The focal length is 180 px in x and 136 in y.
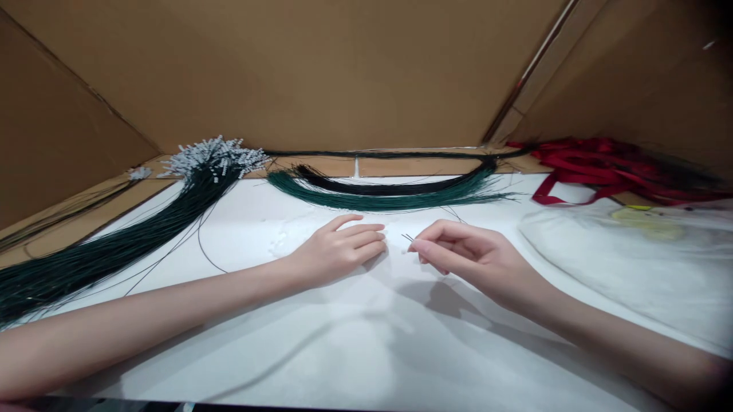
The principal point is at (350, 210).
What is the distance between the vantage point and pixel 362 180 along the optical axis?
388 mm

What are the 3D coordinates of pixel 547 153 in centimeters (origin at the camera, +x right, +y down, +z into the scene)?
(45.8, -17.6, 42.0)

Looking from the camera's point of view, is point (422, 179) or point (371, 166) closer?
point (422, 179)

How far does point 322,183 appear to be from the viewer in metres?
0.387

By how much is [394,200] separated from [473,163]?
256mm

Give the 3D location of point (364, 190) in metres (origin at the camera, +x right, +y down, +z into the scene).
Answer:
(0.028, -0.052, 0.359)

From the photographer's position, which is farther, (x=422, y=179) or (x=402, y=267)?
(x=422, y=179)

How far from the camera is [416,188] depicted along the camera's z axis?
1.171 feet

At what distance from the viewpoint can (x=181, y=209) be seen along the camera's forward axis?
313 millimetres

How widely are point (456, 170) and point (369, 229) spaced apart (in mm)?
314

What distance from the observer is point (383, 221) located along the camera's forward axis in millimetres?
292

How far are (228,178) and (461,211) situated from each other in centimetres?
48.1

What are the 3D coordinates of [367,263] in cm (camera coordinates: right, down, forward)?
(2.2, 9.4, 23.8)

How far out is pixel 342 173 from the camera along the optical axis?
0.417 m

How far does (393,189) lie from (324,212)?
0.494ft

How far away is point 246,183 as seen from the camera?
0.408 metres

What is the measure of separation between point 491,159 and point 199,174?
650mm

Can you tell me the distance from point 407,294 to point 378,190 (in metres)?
0.236

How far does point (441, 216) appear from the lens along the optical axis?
0.292m

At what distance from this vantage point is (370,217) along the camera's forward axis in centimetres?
30.1
